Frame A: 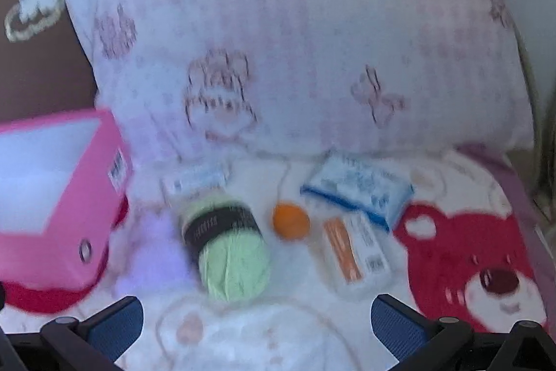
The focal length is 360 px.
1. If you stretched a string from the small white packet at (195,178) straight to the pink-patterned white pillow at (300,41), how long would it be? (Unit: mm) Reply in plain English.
About 225 millimetres.
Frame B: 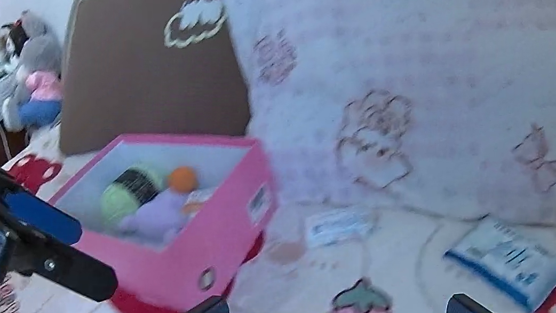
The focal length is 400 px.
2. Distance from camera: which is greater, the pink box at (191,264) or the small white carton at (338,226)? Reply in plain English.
The small white carton, it's more distant.
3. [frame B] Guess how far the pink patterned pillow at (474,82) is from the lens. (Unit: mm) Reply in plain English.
It's about 431 millimetres away.
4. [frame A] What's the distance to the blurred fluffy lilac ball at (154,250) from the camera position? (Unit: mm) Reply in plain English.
About 414 millimetres from the camera.
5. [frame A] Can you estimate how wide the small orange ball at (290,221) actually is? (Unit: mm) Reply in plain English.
It's about 43 millimetres across.
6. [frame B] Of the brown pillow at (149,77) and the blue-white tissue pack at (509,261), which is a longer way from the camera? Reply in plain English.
The brown pillow.
